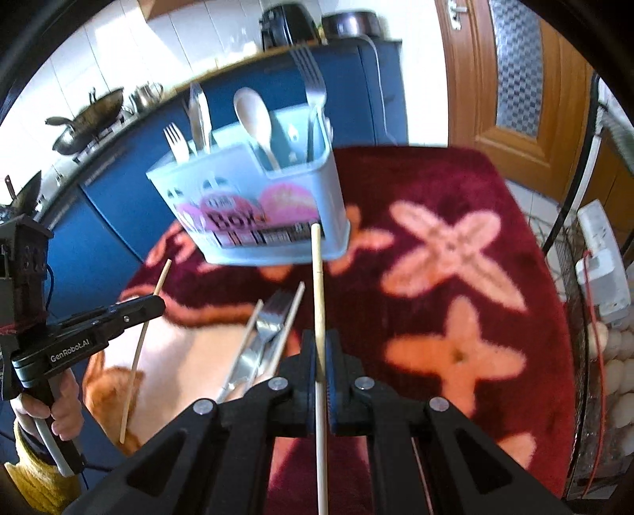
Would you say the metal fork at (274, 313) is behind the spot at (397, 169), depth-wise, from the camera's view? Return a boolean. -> false
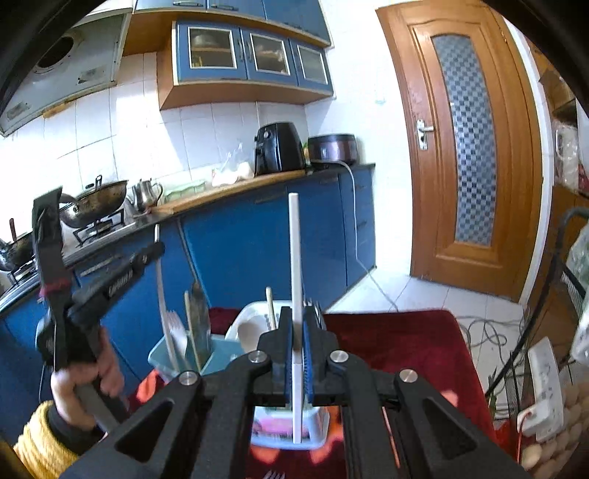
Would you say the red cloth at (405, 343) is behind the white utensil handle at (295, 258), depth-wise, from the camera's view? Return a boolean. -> true
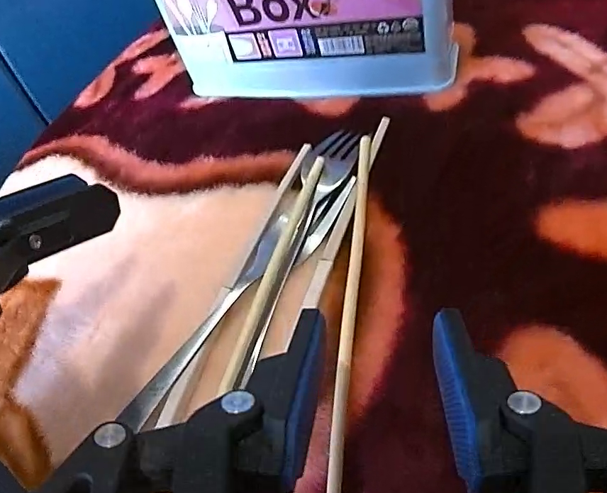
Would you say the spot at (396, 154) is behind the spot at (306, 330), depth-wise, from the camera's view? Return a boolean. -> true
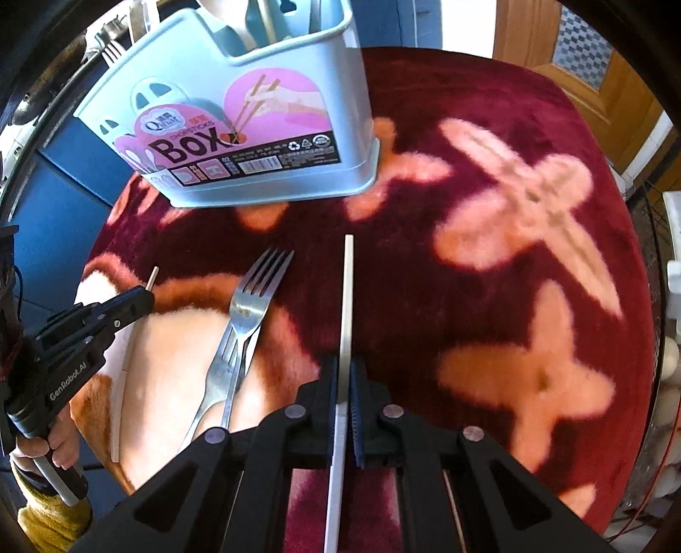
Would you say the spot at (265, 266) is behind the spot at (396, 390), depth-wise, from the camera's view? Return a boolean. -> true
